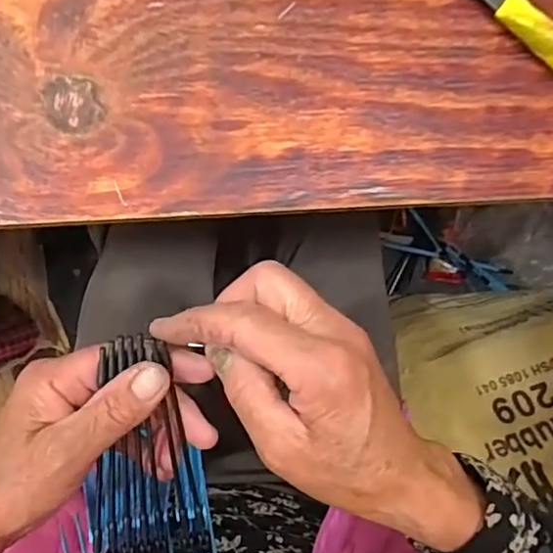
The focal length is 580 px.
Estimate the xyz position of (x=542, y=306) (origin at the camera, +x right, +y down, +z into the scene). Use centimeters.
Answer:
(39.4, 6.0, 93.9)

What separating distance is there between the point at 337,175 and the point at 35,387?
18.8 cm

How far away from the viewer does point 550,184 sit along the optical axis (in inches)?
13.42

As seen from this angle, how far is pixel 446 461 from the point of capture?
0.935 feet

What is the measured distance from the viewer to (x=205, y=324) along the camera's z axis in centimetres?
25.8

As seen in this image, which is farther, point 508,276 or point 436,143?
point 508,276

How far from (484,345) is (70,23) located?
2.360 ft

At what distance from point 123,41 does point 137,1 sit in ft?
0.067

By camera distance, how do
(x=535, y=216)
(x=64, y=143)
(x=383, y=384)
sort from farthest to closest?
(x=535, y=216), (x=64, y=143), (x=383, y=384)

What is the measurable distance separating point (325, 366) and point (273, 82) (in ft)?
0.514

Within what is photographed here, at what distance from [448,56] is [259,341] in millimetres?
187

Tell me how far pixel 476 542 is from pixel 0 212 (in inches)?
11.39

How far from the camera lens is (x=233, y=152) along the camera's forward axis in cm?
31.9

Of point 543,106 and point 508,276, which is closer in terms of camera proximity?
point 543,106

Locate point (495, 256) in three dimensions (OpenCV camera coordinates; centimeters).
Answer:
(38.1, -1.7, 111.8)

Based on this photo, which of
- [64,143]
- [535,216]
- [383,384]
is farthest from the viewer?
[535,216]

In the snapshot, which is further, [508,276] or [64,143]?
[508,276]

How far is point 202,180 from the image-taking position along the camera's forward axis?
0.315 m

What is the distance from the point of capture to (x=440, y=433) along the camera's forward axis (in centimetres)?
80.4

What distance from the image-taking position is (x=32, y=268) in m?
0.905

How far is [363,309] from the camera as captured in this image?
535mm

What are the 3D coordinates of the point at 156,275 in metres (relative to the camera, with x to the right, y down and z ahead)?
(-0.111, 0.003, 0.525)

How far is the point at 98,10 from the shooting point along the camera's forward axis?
31.5 cm
